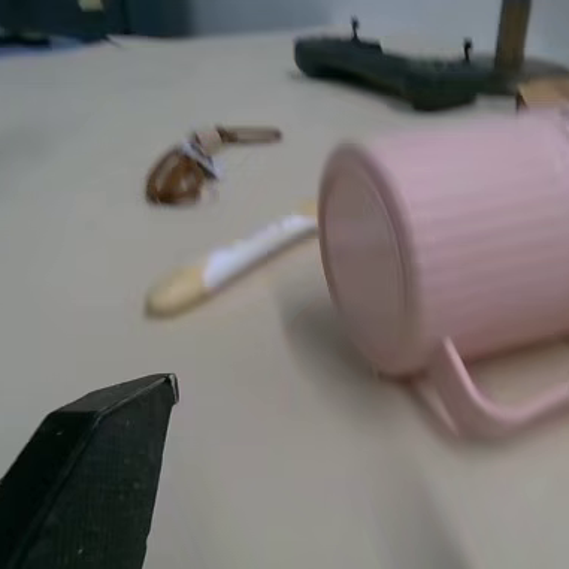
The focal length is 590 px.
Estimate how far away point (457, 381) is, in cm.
17.4
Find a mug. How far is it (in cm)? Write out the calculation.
Position in the image: (498, 247)
Edges: (481, 120), (533, 420)
Size in pixels = sqrt((533 - 481)^2 + (420 - 120)^2) = 304 px
Physical size ≈ 9.5 cm
Depth = focal length * physical size / size in pixels = 590 * 9.5 / 304 = 18.4 cm
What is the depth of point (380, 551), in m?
0.149
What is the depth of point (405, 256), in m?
0.161
